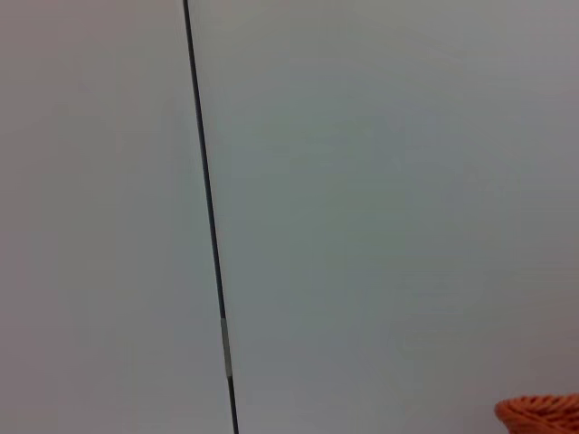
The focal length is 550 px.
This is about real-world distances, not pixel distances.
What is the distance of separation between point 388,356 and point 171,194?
0.218m

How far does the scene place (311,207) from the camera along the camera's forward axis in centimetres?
44.5

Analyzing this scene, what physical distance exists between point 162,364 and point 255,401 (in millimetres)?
79

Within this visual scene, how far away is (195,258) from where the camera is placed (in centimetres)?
43.7

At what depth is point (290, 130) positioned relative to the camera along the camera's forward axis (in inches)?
17.50

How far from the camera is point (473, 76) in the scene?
45.5 centimetres

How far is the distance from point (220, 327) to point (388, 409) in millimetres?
151

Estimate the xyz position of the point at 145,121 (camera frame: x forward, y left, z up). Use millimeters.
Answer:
(435, 109, 77)

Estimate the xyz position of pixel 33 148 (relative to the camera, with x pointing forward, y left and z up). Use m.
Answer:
(0.428, 0.192, 0.054)

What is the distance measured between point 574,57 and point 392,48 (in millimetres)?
152

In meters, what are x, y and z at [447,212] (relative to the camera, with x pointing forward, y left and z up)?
(0.454, -0.134, 0.005)

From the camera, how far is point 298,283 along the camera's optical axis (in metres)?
0.443

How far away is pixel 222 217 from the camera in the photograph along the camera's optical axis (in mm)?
439

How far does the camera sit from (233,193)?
1.443ft

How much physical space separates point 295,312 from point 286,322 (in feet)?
0.035

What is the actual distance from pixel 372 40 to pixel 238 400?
1.016 feet

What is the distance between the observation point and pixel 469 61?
1.494ft

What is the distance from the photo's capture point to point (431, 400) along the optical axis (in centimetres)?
45.0
